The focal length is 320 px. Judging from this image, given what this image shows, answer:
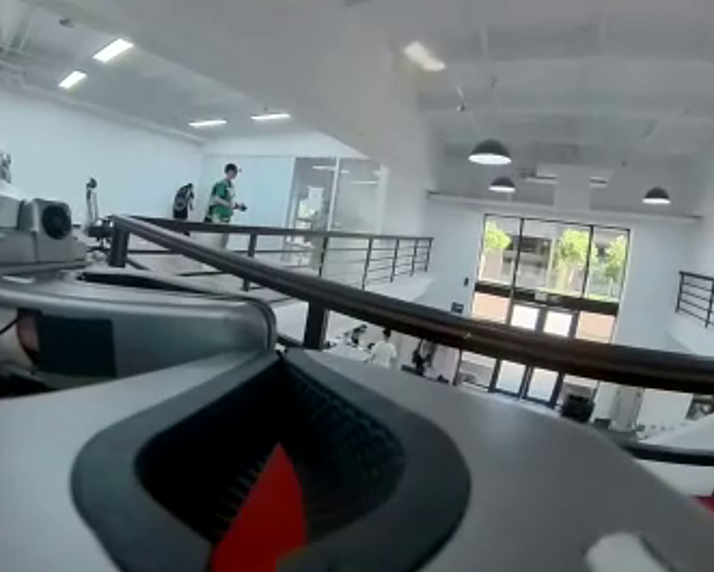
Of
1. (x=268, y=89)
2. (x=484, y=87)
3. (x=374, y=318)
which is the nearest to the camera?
(x=374, y=318)

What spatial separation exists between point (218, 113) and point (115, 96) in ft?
7.427

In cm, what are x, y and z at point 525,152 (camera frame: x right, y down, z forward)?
(384.0, -271.5, 659.3)

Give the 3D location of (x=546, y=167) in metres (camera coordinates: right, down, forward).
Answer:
(3.932, -2.151, 6.029)

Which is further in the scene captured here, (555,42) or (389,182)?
(389,182)

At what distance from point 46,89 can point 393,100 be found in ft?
22.342

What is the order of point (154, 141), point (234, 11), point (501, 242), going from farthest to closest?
point (501, 242)
point (154, 141)
point (234, 11)

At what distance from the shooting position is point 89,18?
1038 millimetres

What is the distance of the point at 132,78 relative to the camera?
4597 millimetres

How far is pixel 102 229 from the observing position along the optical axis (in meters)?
3.966

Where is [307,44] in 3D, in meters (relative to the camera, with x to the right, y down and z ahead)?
(-0.422, -2.450, 2.677)

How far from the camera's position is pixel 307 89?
9.626ft

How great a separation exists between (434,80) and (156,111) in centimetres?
564.2

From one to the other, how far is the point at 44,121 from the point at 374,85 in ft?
21.572

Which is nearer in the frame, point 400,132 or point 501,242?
point 400,132

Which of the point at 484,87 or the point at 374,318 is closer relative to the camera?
the point at 374,318

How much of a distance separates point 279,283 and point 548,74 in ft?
17.100

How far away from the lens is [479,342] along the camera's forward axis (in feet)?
2.755

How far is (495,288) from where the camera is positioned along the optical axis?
8370mm

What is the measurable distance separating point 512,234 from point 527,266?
879 millimetres

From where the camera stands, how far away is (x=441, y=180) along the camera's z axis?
7.602m

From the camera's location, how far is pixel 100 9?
102.5 centimetres

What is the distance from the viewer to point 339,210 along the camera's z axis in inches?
243.31
